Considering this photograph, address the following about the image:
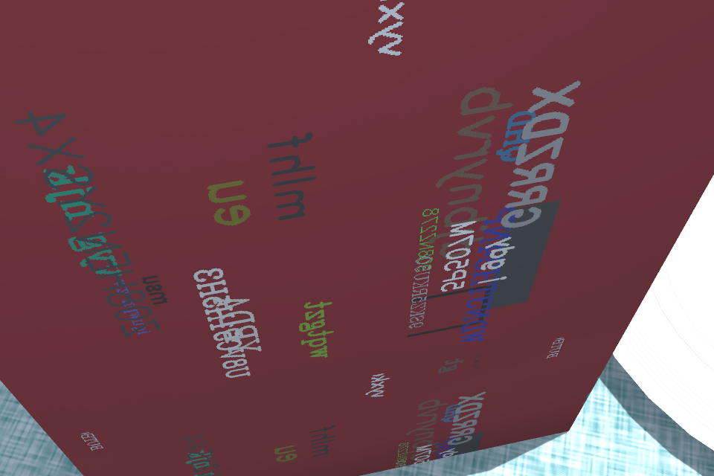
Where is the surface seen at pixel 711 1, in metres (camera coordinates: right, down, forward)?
(0.055, -0.036, 0.125)

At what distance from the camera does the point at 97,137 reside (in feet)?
0.40

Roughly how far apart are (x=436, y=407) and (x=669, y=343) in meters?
0.10

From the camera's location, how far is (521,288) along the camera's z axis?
0.620 ft

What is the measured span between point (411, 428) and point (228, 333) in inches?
3.63

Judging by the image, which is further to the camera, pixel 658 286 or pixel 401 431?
pixel 658 286

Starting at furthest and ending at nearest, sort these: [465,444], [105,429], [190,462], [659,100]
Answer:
[465,444] → [190,462] → [105,429] → [659,100]

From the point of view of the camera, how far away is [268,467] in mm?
249

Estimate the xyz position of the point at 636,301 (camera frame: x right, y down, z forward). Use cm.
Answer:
(7.2, 1.6, 20.8)

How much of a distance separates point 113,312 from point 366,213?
54 millimetres

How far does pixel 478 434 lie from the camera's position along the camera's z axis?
0.872ft

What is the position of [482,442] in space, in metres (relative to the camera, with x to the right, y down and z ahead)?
(0.042, 0.069, 0.273)

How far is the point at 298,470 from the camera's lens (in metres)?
0.26

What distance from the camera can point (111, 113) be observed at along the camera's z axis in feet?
0.39

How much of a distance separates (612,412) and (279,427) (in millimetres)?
128

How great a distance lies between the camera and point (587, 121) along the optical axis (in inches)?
5.63

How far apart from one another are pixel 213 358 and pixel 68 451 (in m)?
0.06

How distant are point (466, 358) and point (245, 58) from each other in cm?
12.3

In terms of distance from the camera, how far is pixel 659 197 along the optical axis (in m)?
0.17

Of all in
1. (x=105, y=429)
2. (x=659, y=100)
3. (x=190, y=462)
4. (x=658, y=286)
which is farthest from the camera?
(x=658, y=286)

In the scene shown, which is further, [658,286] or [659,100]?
[658,286]

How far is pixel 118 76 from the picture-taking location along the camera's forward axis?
113mm
